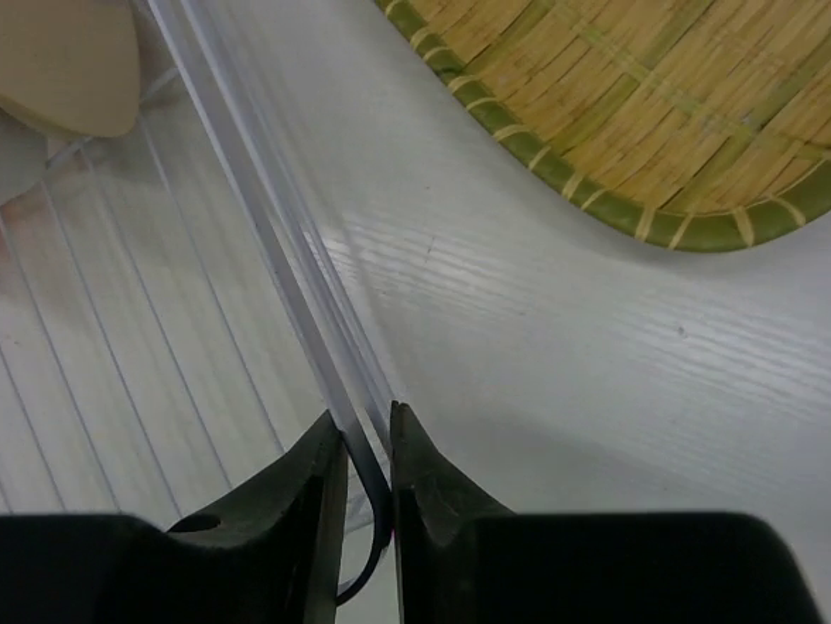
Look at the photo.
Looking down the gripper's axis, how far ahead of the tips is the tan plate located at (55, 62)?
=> 118 mm
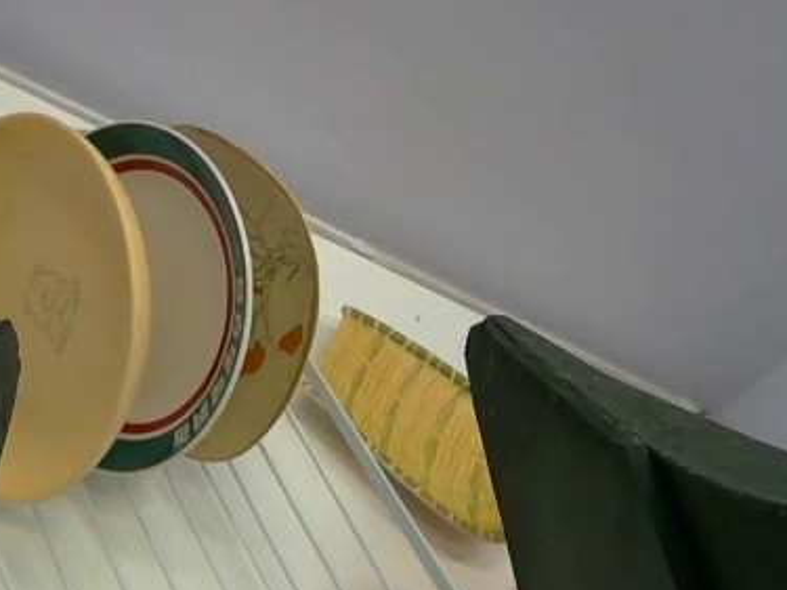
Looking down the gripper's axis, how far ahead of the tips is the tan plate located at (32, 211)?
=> 199 mm
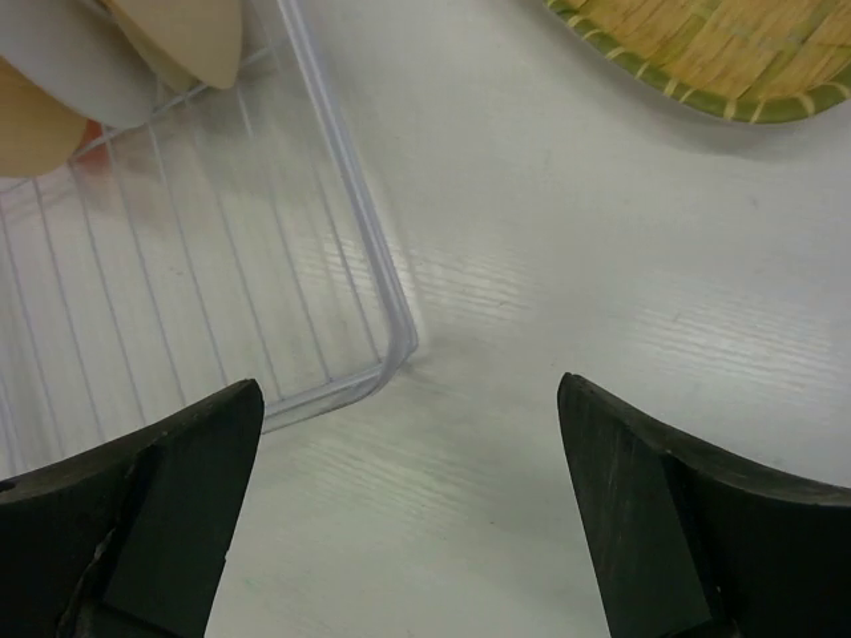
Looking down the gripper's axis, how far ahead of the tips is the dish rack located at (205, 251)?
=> 162 mm
